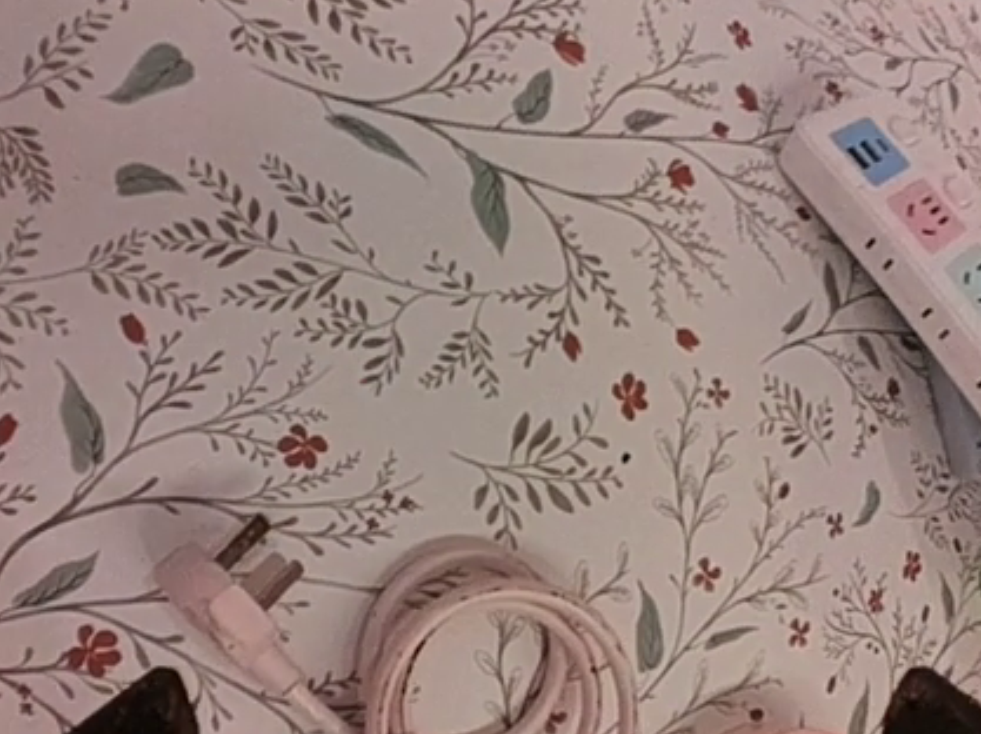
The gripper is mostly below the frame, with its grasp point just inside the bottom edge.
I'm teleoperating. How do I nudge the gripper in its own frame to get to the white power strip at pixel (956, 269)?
Right by 19.5cm, down by 3.7cm, forward by 25.9cm

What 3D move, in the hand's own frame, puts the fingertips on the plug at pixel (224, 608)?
Left by 8.6cm, down by 6.7cm, forward by 8.3cm

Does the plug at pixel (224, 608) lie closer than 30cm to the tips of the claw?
Yes

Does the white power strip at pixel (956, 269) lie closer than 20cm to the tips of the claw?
No

